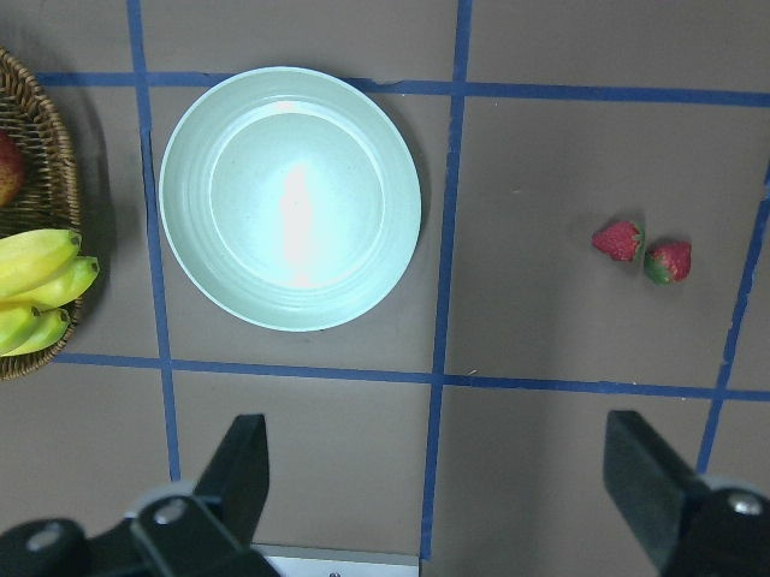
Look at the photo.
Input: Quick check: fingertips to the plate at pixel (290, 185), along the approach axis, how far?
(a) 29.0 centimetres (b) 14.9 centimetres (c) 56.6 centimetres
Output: a
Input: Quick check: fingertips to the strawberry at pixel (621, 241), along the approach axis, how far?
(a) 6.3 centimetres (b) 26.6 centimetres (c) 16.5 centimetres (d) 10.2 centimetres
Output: b
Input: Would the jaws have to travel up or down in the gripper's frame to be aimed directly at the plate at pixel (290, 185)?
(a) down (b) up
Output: b
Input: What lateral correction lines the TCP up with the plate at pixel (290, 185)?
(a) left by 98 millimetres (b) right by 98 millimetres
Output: a
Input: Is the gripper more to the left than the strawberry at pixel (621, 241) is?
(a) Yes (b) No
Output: a
